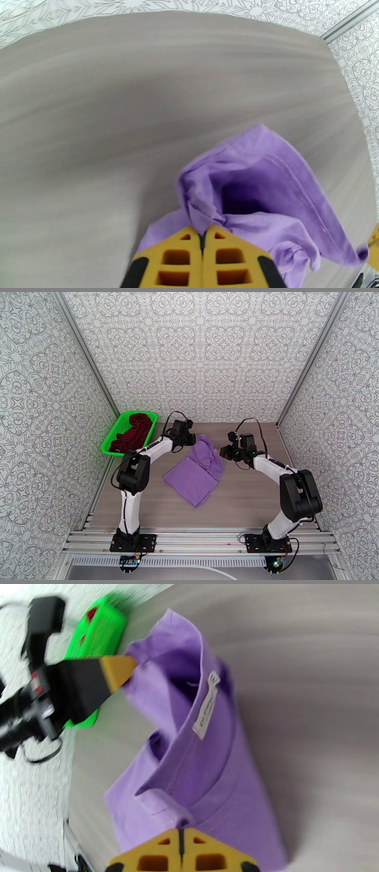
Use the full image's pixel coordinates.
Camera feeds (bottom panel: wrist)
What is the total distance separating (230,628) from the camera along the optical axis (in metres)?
0.251

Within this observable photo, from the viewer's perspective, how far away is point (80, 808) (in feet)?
1.718

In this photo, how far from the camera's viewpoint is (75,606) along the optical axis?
511 mm

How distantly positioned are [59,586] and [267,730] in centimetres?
62.3

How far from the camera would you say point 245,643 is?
0.231 metres

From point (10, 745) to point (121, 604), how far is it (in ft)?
1.633

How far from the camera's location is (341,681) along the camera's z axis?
0.488 ft

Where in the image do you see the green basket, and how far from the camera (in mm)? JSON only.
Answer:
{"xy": [97, 637], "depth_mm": 433}

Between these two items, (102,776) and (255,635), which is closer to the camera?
(255,635)

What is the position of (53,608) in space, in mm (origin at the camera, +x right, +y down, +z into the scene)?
(-129, -115, 144)

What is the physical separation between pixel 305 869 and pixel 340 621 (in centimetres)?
23.9

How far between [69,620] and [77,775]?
0.542 metres

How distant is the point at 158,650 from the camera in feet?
0.631

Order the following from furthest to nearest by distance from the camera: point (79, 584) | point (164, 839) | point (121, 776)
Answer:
1. point (79, 584)
2. point (121, 776)
3. point (164, 839)

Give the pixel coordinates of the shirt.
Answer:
[196, 779]

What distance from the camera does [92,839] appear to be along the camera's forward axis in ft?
1.449

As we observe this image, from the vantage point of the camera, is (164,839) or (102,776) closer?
(164,839)

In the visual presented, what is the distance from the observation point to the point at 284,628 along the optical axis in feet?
0.646

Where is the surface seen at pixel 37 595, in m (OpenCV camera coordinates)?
(-0.469, -0.420, 0.416)
